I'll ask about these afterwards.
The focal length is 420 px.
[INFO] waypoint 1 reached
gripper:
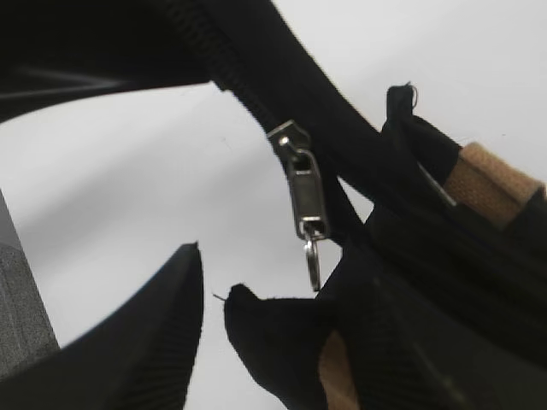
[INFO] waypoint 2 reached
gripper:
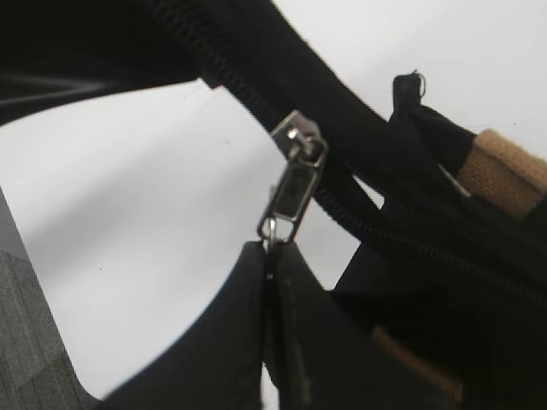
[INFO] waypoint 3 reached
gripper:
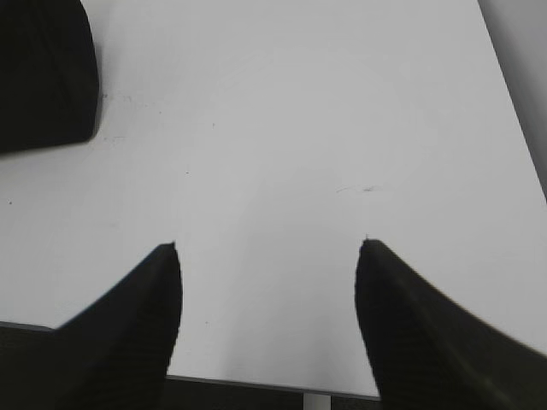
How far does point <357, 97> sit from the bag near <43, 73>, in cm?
Around 30.0 cm, point to point.
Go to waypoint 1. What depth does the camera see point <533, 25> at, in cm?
35.1 cm or so.
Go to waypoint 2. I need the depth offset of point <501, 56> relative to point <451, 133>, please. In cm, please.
Around 19.6 cm, I think.
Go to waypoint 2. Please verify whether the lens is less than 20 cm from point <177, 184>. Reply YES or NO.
NO.
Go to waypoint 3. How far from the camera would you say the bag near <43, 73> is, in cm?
Depth: 33.7 cm.
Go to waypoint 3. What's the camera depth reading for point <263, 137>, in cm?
41.8 cm or so.
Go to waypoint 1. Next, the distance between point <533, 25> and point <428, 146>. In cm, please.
It's about 28.8 cm.
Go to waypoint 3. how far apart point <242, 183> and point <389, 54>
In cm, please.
Around 25.3 cm, point to point.
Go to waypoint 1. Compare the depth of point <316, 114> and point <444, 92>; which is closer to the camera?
Pretty sure it's point <316, 114>.
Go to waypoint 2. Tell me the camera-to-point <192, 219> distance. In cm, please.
Approximately 35.0 cm.
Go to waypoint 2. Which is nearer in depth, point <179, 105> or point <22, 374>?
That's point <179, 105>.
